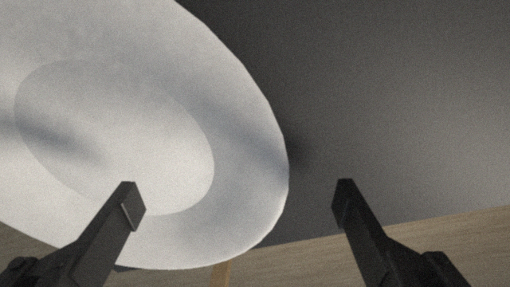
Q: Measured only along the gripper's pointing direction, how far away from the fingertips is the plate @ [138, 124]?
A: 1.9 cm along the approach axis.
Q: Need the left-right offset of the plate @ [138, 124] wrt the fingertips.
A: Maybe 5.4 cm to the left.
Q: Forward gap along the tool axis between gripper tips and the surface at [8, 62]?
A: 1.9 cm forward.
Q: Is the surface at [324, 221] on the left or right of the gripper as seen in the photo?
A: I'm going with right.
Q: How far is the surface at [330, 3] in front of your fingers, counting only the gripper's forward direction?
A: 1.4 cm or so.
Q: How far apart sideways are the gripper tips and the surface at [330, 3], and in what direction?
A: Roughly 3.9 cm to the right.
